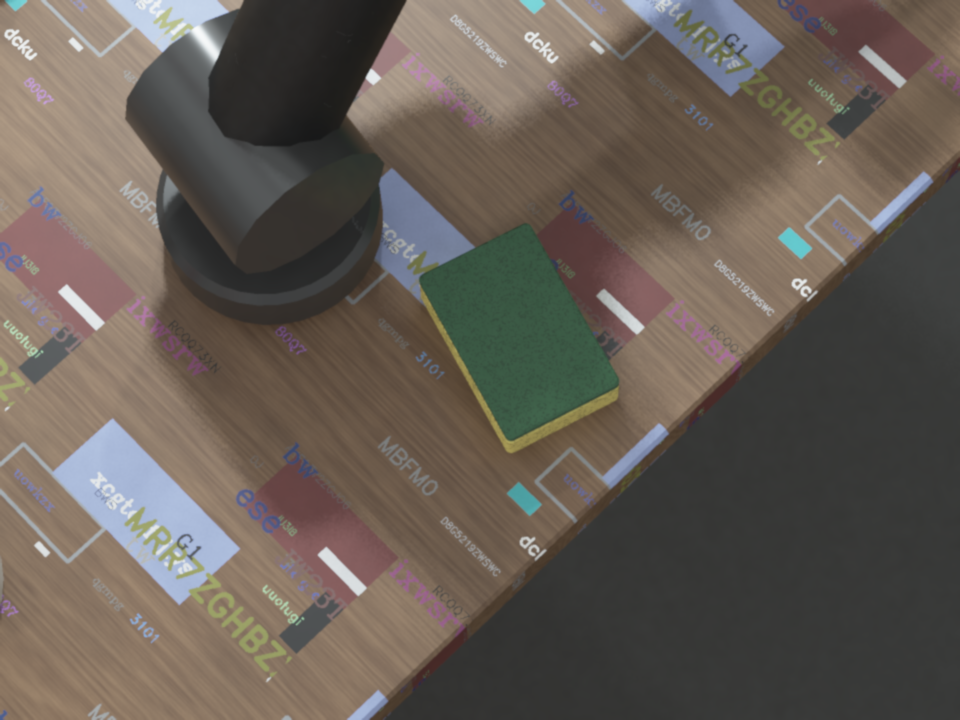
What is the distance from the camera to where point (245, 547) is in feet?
4.202

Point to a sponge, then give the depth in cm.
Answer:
[519,337], 128.5 cm

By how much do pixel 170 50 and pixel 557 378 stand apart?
0.232 metres

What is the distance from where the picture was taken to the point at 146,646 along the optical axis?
1267mm

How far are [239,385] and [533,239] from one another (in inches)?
6.06

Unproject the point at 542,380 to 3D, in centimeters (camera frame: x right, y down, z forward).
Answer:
(2.9, 0.9, 127.8)

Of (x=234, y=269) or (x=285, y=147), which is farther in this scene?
(x=234, y=269)

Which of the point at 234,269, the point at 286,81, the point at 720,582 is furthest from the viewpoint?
the point at 720,582

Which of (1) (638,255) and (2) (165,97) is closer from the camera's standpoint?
(2) (165,97)

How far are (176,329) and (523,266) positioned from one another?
0.549 feet

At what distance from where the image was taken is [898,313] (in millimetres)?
2023

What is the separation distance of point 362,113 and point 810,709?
74.1 cm

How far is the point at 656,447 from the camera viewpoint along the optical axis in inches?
51.15

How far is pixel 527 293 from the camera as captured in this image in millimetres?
1292

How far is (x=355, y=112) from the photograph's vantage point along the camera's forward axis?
1350 millimetres

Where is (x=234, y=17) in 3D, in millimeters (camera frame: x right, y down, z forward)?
(-108, -150, 1220)

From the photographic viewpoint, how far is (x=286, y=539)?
1.282 m

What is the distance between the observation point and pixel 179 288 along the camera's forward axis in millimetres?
1322
